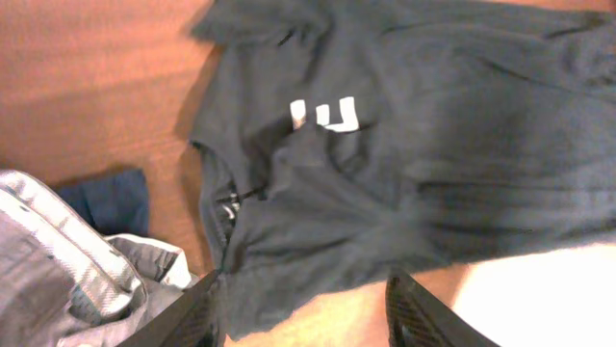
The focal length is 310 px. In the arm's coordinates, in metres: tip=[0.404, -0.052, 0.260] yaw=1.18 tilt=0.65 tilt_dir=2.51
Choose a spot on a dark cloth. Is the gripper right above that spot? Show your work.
Dark cloth: pixel (467, 178)
Spot straight below the gripper: (265, 242)
Offset right in the image ≈ 0.266 m
Offset up in the image ≈ 0.084 m
Image right, in the arm's axes = (cos(yaw), sin(yaw)) = (cos(1.18), sin(1.18)) = (0.381, 0.925)
Image up, in the arm's axes = (-sin(yaw), cos(yaw)) = (-0.925, 0.381)
Move = offset right × image right + offset up × image up = 0.266 × (0.381, 0.925) + 0.084 × (-0.925, 0.381) = (0.024, 0.278) m
Target = tip + move = (0.404, -0.052) + (0.024, 0.278) = (0.428, 0.226) m
Length of the move = √(0.024² + 0.278²) = 0.279 m
Lined up (within 0.02 m)? 0.279 ≥ 0.02, so no
